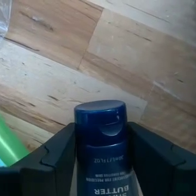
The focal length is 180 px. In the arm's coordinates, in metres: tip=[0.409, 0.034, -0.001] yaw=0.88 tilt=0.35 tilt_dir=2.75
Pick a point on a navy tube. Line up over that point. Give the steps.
Navy tube: pixel (101, 142)
Going straight down, the gripper lands at: (104, 128)
Error right in the picture ≈ -0.002 m
Error up in the picture ≈ -0.003 m
Picture right, in the arm's axes = (cos(yaw), sin(yaw)) = (cos(0.88), sin(0.88)) = (0.637, 0.771)
Picture up, in the arm's axes = (-sin(yaw), cos(yaw)) = (-0.771, 0.637)
Move = error right × picture right + error up × picture up = -0.002 × (0.637, 0.771) + (-0.003) × (-0.771, 0.637) = (0.001, -0.003) m
Goal = tip + move = (0.409, 0.034) + (0.001, -0.003) = (0.410, 0.031) m
Distance to move = √(0.001² + (-0.003)²) = 0.003 m
Lined up before moving (within 0.02 m)? 0.003 < 0.02, so yes
